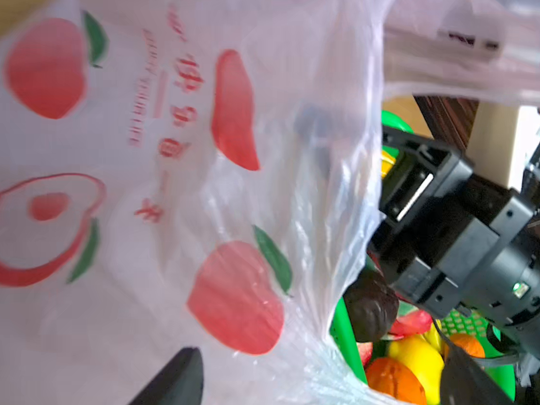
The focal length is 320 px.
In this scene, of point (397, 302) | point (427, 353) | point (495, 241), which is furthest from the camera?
point (427, 353)

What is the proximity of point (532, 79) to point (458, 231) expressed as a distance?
7.4cm

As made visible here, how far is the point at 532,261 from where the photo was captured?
0.155 m

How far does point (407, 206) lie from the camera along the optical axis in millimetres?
158

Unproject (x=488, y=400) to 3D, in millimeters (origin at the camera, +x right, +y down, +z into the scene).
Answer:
(46, 39, 65)

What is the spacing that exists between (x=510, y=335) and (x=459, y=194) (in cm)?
8.9

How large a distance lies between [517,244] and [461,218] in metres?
0.044

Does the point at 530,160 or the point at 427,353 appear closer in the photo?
the point at 530,160

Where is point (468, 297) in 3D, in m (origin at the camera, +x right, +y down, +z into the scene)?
(0.108, 0.048, 0.165)

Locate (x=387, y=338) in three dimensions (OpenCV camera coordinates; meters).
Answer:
(0.135, 0.143, 0.361)

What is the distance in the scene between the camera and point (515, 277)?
152mm

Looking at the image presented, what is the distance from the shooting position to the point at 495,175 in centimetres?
15.2

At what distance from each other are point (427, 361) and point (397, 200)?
276mm

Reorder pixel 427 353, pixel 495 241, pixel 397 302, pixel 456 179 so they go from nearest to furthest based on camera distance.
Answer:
pixel 495 241 < pixel 456 179 < pixel 397 302 < pixel 427 353

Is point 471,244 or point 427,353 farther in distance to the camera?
point 427,353

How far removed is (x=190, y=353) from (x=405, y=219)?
0.384 ft

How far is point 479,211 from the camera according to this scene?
0.454ft

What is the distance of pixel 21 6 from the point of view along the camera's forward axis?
34.7 centimetres

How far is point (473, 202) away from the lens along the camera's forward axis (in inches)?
5.68

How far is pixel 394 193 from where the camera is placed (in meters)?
0.166

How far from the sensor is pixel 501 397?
65mm

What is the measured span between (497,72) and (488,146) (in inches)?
1.55

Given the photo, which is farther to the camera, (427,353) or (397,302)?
(427,353)
